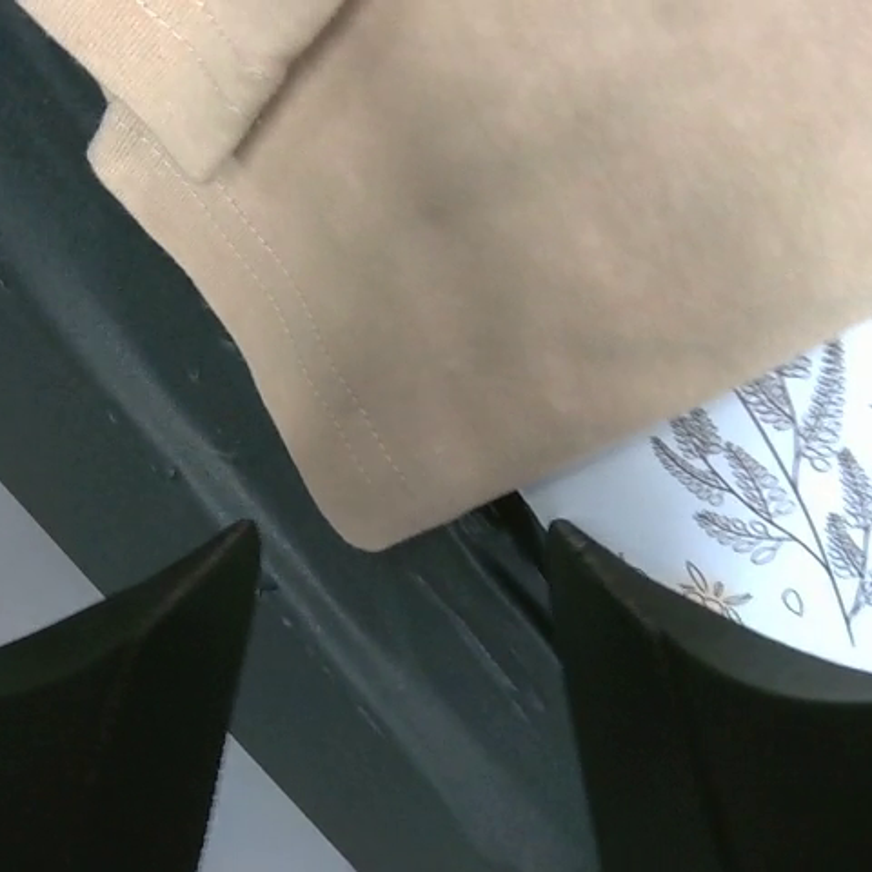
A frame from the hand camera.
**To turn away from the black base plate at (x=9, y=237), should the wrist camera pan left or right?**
right

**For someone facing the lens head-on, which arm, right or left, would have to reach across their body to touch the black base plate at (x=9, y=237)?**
left

